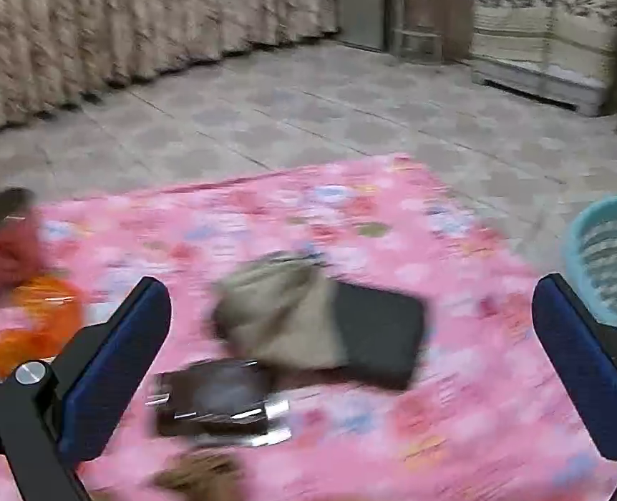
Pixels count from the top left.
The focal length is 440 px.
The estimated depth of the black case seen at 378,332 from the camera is 30.1 cm.
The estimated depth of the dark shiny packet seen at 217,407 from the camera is 25.9 cm.
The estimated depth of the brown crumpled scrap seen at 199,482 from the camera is 20.0 cm.
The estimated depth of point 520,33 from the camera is 175.8 cm.
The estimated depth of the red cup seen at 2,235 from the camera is 31.6 cm.
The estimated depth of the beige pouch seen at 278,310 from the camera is 28.6 cm.
